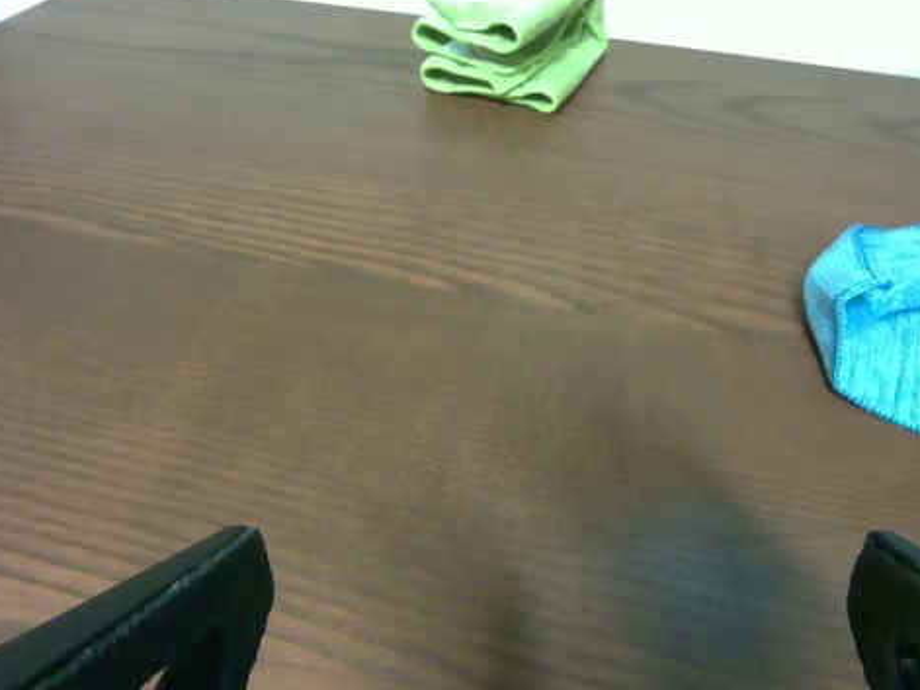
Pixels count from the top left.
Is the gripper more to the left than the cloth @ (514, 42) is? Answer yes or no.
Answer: no
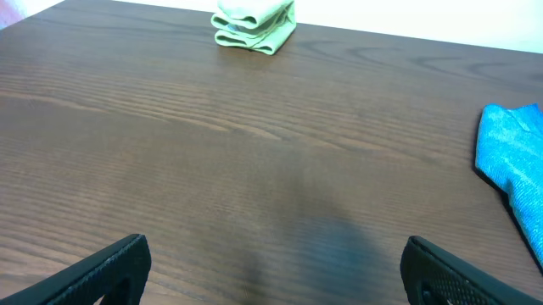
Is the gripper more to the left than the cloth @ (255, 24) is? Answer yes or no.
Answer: no
